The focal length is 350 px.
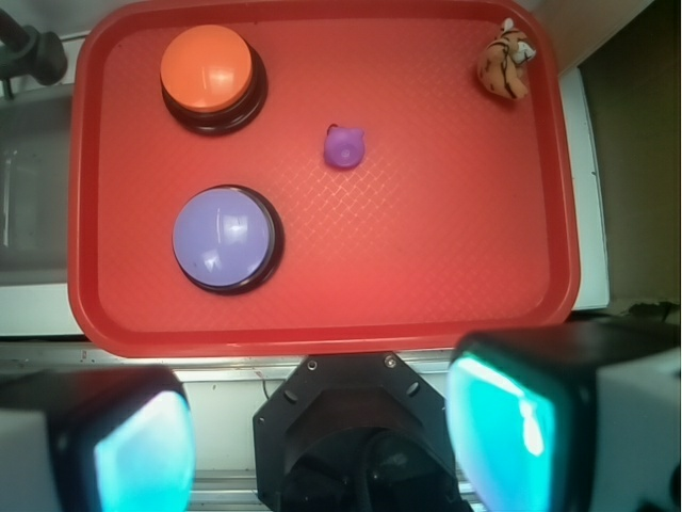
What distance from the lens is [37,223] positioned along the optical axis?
289 mm

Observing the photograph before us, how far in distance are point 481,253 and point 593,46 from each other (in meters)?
0.186

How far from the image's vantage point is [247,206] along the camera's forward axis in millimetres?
254

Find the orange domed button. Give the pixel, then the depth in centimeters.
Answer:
(207, 68), 25.6 centimeters

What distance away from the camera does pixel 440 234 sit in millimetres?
287

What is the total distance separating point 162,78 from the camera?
25.8cm

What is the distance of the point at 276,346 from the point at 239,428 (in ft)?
0.250

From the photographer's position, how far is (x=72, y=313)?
0.876 ft

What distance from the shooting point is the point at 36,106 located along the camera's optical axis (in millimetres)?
296

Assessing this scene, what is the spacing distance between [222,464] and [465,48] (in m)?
0.408

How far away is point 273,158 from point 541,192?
229 millimetres

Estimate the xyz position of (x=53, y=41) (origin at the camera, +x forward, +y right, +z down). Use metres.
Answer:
(0.280, -0.239, -0.195)

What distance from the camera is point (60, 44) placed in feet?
0.941

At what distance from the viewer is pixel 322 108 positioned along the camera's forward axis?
0.291m

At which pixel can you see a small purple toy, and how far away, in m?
[344,146], 0.265 m

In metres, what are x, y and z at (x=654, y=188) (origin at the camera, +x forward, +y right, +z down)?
(0.245, 0.254, -0.056)
